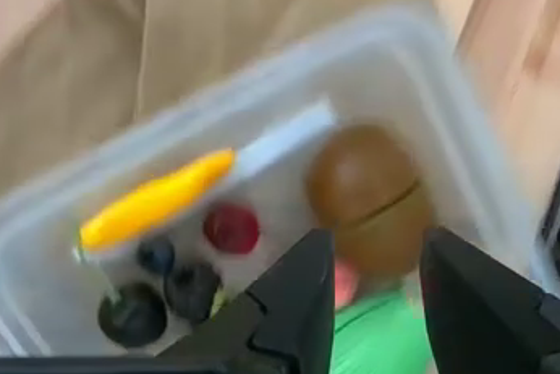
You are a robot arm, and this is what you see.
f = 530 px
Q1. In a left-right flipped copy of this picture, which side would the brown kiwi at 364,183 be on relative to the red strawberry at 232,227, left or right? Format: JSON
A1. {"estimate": "left"}

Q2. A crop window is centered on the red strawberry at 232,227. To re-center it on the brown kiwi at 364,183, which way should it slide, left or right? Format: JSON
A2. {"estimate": "right"}

